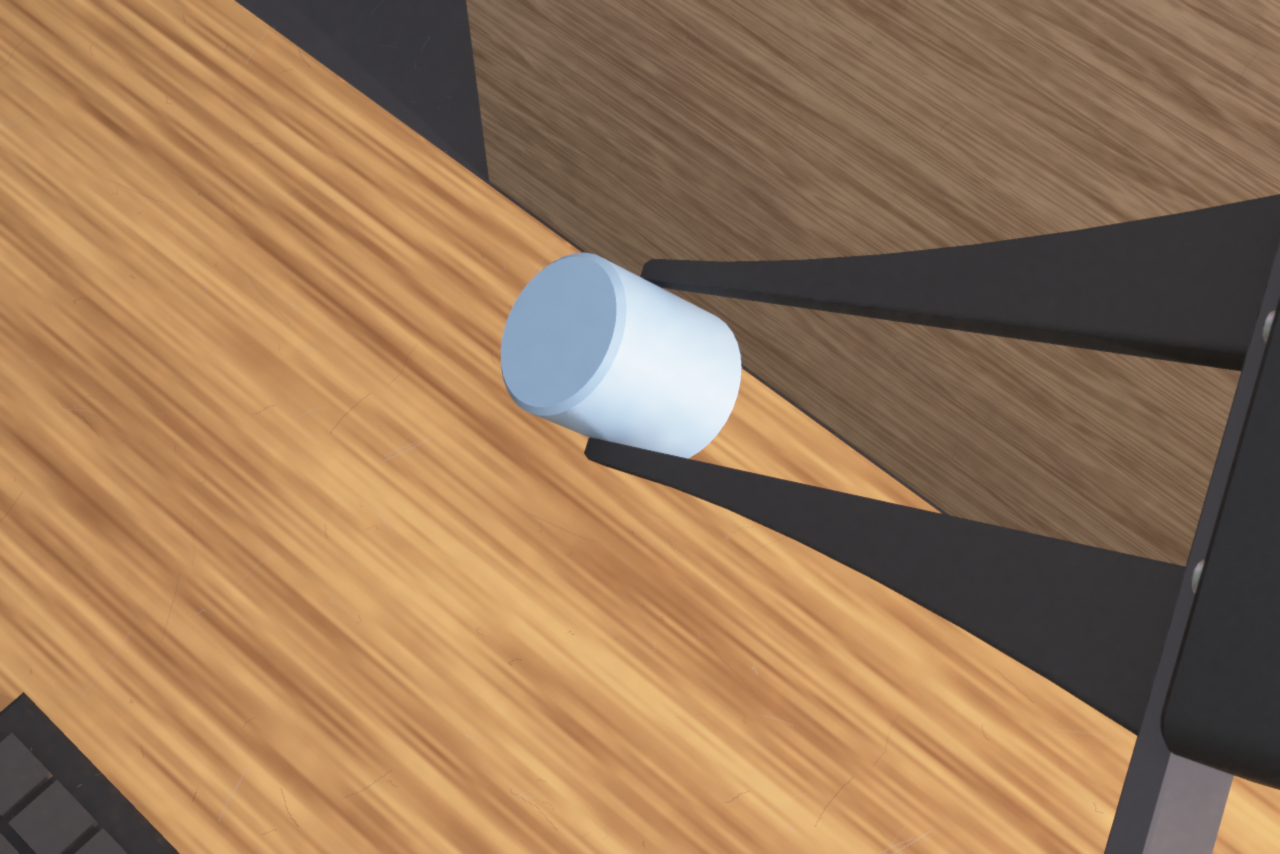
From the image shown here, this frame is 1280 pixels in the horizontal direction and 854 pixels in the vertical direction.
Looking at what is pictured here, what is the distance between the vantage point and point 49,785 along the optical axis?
1.682ft

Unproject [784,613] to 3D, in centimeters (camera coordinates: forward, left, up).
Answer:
(55.0, -4.1, -5.3)

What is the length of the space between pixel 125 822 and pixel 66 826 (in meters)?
0.015

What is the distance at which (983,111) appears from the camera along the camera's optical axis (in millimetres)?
960

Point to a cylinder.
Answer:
[619,358]

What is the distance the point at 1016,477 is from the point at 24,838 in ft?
2.605

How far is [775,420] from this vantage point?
22.84 inches

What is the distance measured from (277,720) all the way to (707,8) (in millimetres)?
629

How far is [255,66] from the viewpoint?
2.124ft

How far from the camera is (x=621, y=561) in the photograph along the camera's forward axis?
55.8 centimetres

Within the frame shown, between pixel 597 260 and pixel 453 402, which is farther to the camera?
pixel 453 402

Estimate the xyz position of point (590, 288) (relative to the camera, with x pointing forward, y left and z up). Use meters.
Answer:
(0.337, 0.009, 0.024)

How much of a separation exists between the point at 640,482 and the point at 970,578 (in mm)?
291

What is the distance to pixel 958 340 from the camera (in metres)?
1.126

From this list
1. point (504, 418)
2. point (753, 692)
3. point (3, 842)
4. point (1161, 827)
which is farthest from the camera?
point (504, 418)

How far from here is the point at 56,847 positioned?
501 mm

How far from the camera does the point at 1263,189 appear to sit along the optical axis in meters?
0.861
